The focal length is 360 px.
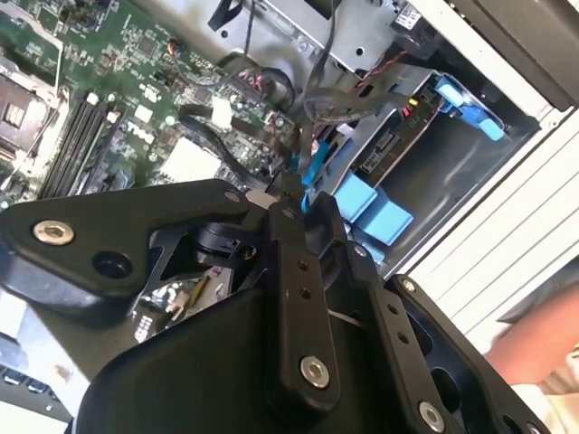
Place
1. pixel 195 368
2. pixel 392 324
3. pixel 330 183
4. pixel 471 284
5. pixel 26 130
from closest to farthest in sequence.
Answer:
pixel 195 368, pixel 392 324, pixel 330 183, pixel 26 130, pixel 471 284

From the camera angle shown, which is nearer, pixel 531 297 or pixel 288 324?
pixel 288 324

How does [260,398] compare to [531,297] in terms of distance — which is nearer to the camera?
[260,398]

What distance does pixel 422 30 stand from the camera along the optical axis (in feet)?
0.638

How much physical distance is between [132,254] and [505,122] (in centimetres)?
21.7

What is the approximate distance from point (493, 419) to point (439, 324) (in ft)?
0.096

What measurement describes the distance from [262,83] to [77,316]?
286 millimetres

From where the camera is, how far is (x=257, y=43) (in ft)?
1.033

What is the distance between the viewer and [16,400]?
11.87 inches

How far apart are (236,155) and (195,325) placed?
0.291m

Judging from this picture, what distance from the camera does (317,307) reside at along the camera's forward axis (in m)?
0.080

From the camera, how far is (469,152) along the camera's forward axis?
0.808 feet

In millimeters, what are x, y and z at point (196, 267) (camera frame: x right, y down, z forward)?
(-27, 15, 104)

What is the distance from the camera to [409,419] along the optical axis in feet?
0.208

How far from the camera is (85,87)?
0.315m

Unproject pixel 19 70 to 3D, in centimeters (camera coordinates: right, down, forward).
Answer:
(-22.8, -12.3, 29.9)

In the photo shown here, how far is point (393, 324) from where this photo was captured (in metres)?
0.086

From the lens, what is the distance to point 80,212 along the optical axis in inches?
2.94

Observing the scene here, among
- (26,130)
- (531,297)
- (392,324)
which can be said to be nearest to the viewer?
(392,324)

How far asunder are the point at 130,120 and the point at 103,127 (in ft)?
0.089

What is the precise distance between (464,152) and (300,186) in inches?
6.45

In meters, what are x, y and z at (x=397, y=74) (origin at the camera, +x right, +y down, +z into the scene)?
(0.072, -0.094, 0.236)

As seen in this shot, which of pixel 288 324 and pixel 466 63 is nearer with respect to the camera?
pixel 288 324
